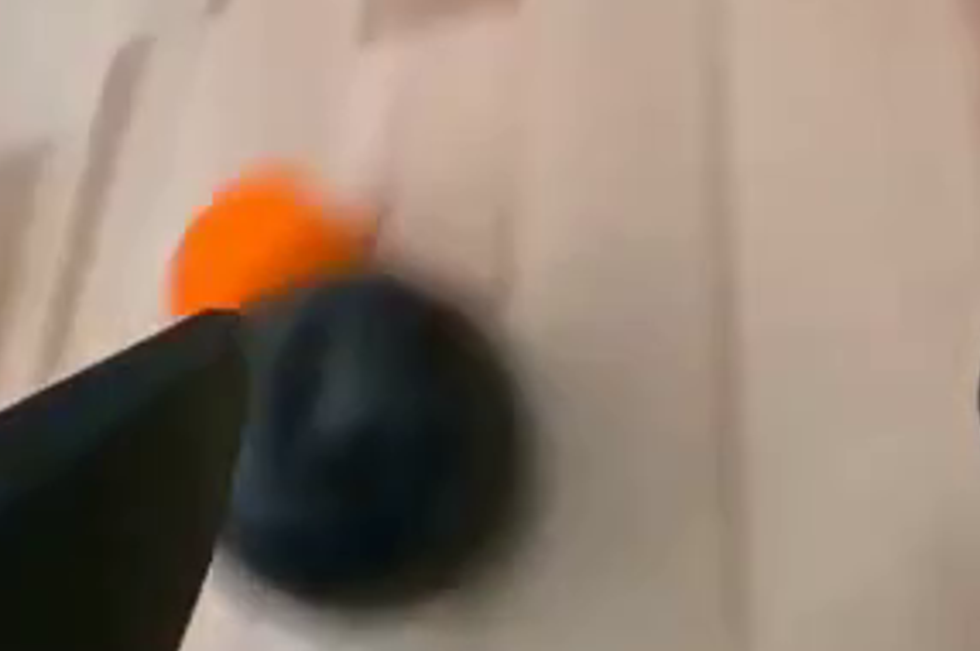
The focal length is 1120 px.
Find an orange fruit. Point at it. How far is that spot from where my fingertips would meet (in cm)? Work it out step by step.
Where the fingertips would meet: at (630, 363), depth ≈ 10.9 cm
Orange fruit: at (265, 244), depth ≈ 21.0 cm
Ahead = object depth - fingertip depth = 21.0 - 10.9 = 10.1 cm
Right of the fingertips ≈ -5.9 cm
Down from the fingertips ≈ -0.5 cm
Straight-line distance = √(ahead² + right² + down²) = √(10.1² + (-5.9)² + (-0.5)²) = 11.7 cm
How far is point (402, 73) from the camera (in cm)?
25.4
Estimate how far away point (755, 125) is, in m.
0.203
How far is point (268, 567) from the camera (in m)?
0.164
